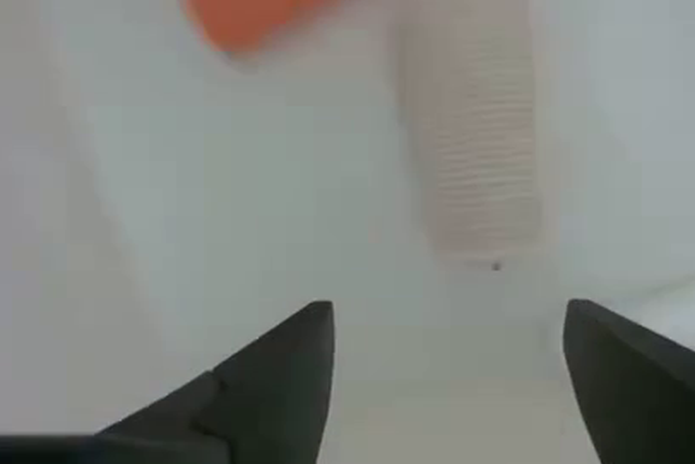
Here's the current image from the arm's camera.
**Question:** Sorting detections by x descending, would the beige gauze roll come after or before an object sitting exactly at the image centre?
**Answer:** before

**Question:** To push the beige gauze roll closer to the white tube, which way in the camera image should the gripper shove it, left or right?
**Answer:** right

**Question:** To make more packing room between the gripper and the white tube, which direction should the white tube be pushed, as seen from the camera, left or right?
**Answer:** right

